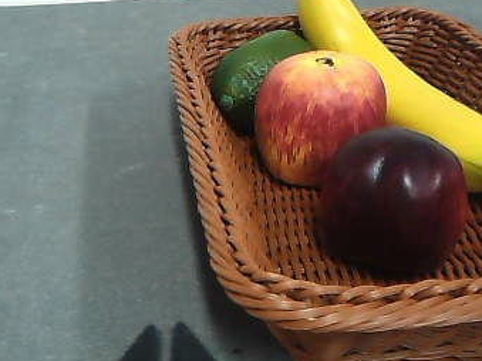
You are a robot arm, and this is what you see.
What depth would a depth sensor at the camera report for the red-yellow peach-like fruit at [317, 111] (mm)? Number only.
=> 323
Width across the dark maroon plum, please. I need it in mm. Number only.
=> 62
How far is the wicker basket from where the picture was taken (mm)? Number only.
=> 211
